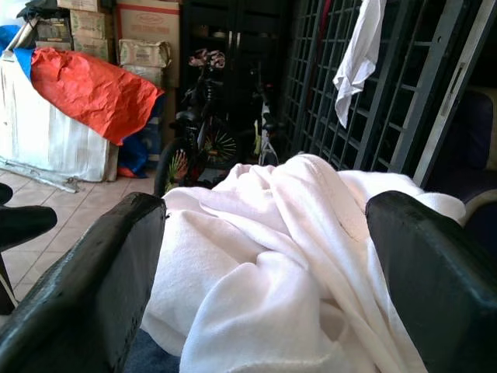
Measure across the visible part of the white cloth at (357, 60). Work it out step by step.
Actual size ≈ 10.9 cm
Endpoints: (344, 56), (375, 67)
Size in the image = √((375 - 344)² + (67 - 56)²) = 33 px
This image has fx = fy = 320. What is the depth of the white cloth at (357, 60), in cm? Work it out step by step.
Depth = focal length · actual size / size in the image = 320 · 10.9 / 33 = 105.7 cm
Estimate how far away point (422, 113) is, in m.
1.007
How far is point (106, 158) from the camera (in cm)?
175.1
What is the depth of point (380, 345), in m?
0.119
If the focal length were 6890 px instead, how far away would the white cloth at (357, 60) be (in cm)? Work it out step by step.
Depth = focal length · actual size / size in the image = 6890 · 10.9 / 33 = 2275.8 cm
